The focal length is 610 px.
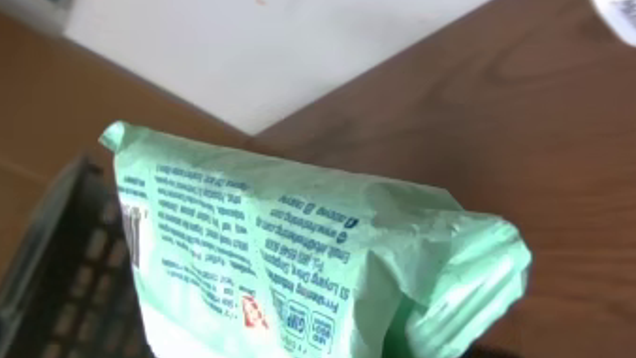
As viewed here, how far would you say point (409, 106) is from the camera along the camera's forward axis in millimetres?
692

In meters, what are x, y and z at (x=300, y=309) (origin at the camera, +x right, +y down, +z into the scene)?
(-0.003, 0.019, 0.088)

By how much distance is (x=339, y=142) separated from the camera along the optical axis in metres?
0.805

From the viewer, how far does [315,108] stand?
36.71 inches

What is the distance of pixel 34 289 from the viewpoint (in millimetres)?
536

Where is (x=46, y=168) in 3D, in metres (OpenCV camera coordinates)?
(-0.408, -0.015, 0.931)

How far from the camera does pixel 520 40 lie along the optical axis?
0.571m

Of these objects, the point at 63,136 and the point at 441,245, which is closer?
the point at 441,245

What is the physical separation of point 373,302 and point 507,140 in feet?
1.544

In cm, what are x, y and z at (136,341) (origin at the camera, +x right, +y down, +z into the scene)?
(-17.3, 15.6, 58.5)

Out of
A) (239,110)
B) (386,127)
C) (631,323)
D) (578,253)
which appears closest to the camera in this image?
(631,323)

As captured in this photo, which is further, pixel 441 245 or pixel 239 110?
pixel 239 110

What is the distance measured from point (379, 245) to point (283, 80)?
86.2cm

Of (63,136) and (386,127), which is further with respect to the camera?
(63,136)

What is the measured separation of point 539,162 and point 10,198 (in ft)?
2.455

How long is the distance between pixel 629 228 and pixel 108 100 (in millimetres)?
835

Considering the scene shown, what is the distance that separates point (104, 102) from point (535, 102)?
2.354ft

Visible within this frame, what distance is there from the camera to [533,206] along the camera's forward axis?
46.1 cm

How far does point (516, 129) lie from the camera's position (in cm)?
51.9

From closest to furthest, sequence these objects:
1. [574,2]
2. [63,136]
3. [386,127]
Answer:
[574,2] → [386,127] → [63,136]

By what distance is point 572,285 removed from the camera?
39.9 cm

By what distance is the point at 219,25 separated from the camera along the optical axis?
847 millimetres
